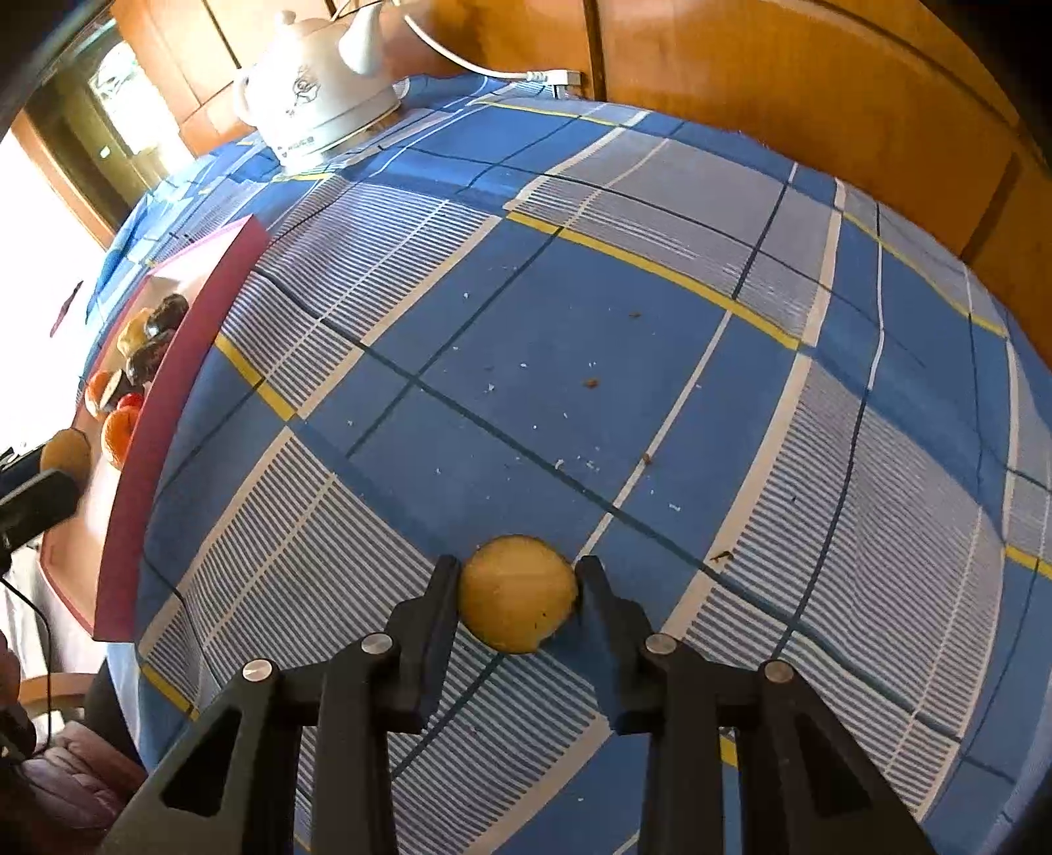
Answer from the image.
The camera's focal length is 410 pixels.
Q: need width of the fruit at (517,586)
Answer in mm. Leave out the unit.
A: 31
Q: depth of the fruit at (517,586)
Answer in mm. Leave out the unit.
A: 102
